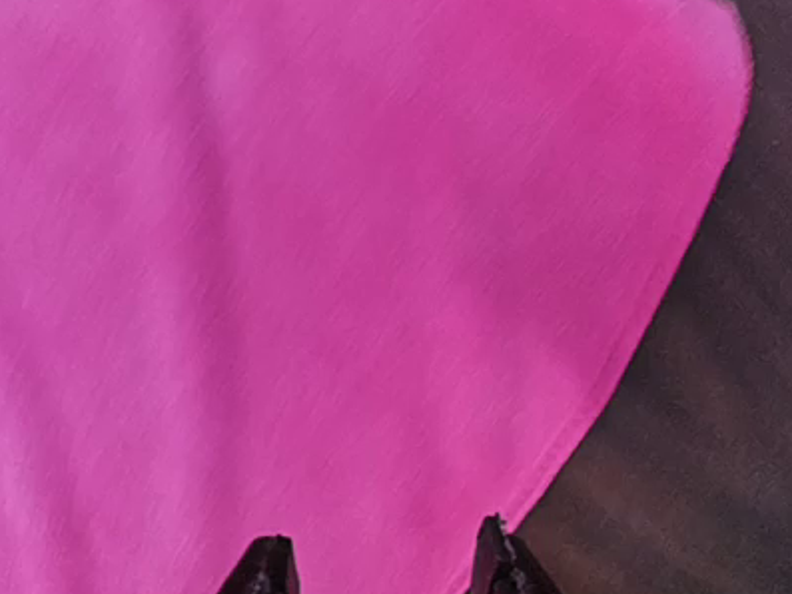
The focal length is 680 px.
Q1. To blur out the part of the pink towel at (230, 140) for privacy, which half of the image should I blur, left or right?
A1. Left.

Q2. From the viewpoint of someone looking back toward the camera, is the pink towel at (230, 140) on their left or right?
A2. Right.

